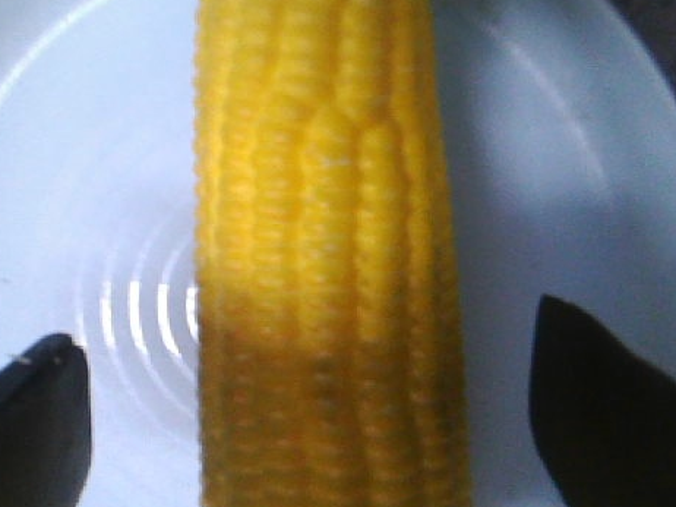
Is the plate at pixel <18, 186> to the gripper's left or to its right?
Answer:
Left.
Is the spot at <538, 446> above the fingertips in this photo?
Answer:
No.
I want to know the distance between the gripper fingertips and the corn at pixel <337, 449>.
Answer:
1.2 centimeters.
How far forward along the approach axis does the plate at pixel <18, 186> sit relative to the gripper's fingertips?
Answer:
6.1 centimeters.
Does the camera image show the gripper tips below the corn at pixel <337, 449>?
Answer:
No.
